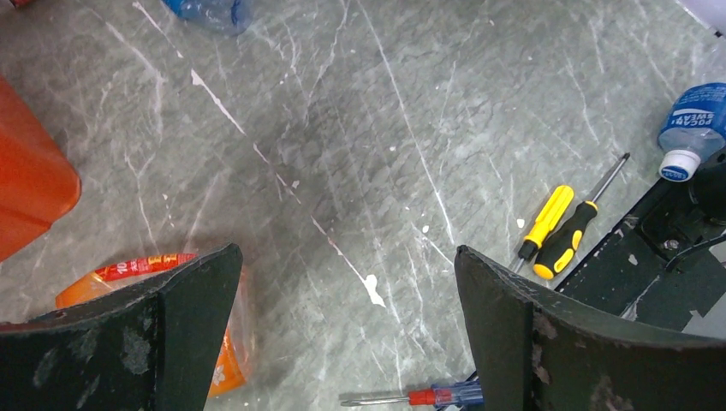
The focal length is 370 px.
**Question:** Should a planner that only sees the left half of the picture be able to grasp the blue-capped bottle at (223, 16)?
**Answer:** yes

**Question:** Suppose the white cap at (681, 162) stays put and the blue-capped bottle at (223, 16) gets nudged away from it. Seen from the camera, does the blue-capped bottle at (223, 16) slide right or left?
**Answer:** left

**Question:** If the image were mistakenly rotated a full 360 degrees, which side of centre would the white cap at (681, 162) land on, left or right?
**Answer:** right

